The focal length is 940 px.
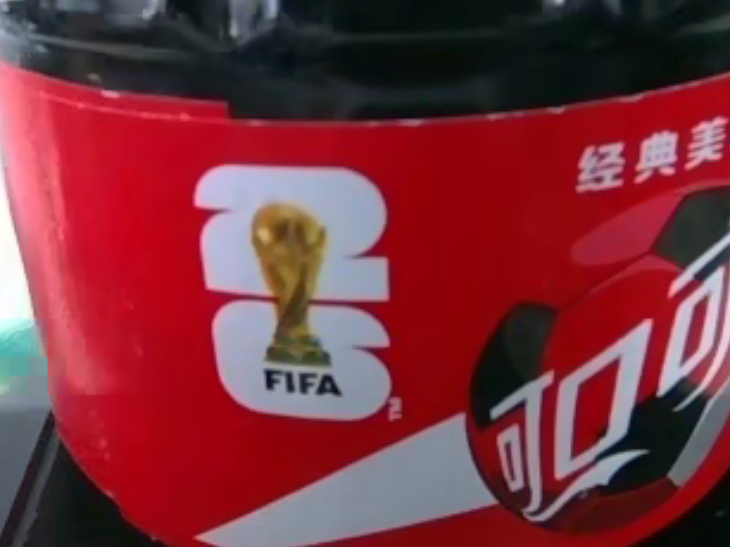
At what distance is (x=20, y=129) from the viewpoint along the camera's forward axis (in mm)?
59

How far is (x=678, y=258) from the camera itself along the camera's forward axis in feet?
0.191

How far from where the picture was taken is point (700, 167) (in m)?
0.057

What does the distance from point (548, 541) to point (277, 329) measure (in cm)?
2.3

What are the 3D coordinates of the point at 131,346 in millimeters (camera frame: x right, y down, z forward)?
(-14, 4, 57)

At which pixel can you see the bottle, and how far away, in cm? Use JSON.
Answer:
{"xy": [403, 355], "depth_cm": 5.6}

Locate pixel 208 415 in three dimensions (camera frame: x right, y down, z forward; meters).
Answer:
(-0.010, 0.009, 0.058)

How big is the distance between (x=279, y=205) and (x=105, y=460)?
0.078 ft

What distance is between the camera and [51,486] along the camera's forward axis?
2.65 inches

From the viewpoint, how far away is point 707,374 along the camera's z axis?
6.3 cm

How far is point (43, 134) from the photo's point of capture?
0.057 m

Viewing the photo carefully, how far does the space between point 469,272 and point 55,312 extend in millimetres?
28

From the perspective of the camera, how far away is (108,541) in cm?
7.0

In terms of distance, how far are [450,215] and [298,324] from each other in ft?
0.035

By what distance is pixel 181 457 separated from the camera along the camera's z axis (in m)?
0.060
